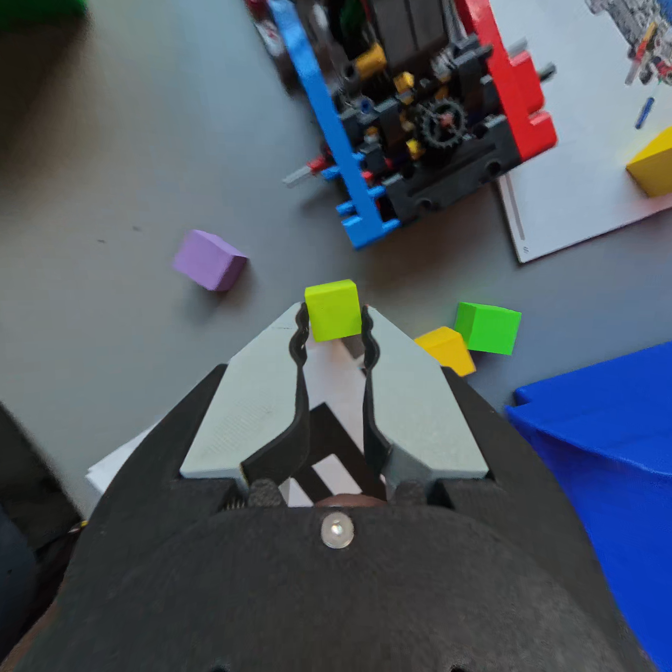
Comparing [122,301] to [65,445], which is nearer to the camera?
[122,301]

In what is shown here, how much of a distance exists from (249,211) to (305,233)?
0.123 feet

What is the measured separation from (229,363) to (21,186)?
210mm

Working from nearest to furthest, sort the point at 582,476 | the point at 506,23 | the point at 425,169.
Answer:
1. the point at 425,169
2. the point at 506,23
3. the point at 582,476

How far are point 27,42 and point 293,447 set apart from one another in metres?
0.272

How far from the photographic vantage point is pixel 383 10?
0.099 meters

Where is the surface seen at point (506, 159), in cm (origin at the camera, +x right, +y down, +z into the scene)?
(7.4, -7.7, 12.2)

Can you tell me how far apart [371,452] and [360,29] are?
0.600 feet

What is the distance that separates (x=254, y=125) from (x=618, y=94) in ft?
0.657

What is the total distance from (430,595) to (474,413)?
4.6 centimetres

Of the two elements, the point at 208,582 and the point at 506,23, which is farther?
the point at 506,23

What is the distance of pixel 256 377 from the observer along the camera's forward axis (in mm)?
89

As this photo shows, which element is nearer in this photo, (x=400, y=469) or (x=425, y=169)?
(x=400, y=469)

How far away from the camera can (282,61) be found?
0.483 ft

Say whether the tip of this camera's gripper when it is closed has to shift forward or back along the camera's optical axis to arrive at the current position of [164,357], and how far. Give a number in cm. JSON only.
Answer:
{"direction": "forward", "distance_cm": 4.6}

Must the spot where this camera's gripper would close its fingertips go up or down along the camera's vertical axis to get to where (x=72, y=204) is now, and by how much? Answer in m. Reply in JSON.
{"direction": "up", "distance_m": 0.069}

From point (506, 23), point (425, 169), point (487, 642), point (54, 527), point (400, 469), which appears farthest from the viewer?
point (54, 527)

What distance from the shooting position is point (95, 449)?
217mm

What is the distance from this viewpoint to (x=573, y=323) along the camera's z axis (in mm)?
182

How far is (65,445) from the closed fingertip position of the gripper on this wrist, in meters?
0.238

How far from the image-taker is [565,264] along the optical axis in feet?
0.573

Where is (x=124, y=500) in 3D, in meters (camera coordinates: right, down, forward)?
(-0.043, 0.033, 0.057)

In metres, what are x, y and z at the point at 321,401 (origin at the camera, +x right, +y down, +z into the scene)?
(-0.011, 0.046, 0.200)

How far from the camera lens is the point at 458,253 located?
17.6 cm

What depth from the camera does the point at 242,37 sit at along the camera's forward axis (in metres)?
0.157

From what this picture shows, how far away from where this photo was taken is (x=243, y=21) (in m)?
0.155

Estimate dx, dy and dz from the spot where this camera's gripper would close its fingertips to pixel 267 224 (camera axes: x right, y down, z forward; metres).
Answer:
(-0.043, -0.056, 0.025)
